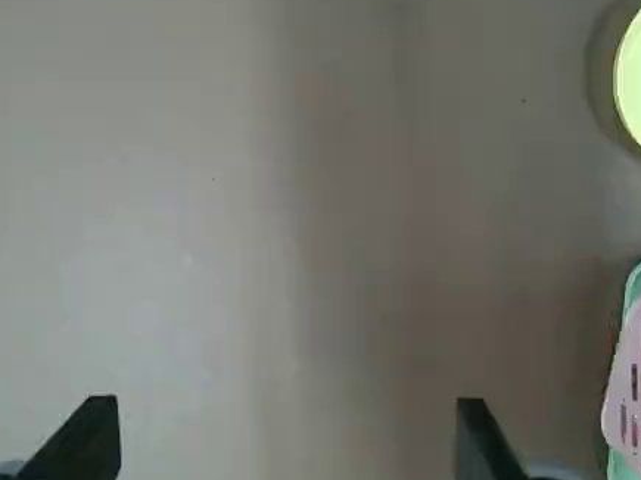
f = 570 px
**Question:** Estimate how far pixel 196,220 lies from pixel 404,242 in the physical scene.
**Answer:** 19.6 cm.

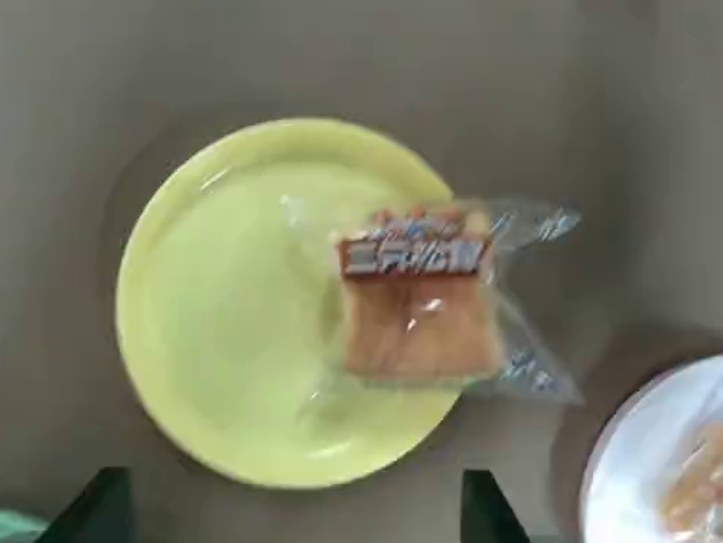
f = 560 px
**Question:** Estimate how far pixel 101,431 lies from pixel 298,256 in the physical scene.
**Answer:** 13.6 cm.

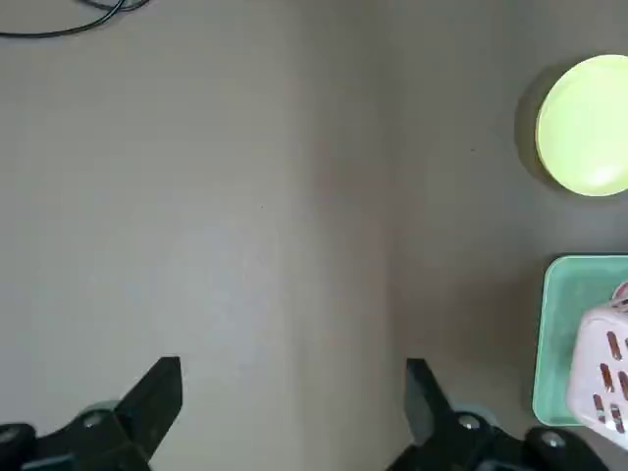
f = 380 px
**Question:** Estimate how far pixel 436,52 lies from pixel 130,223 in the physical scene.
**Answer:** 47.3 cm.

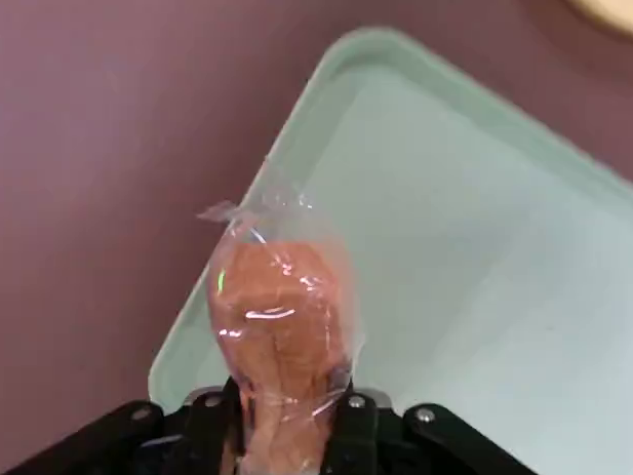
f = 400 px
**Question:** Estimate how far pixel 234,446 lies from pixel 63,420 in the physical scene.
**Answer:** 20.5 cm.

